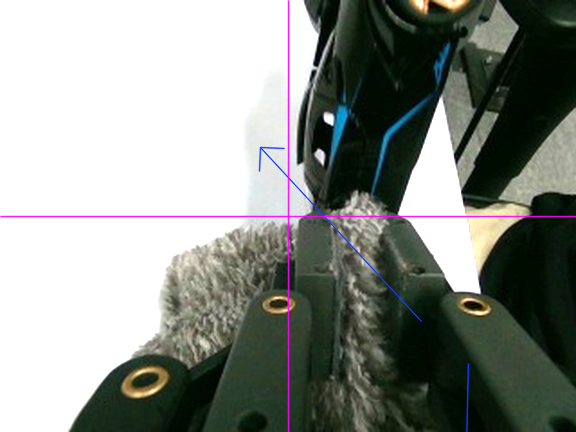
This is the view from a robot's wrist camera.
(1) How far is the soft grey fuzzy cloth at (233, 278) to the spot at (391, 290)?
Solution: Straight line: 0.055 m.
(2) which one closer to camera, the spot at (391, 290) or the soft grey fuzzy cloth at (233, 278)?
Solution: The spot at (391, 290), I think.
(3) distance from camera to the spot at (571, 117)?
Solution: The camera is 1.263 m from the spot at (571, 117).
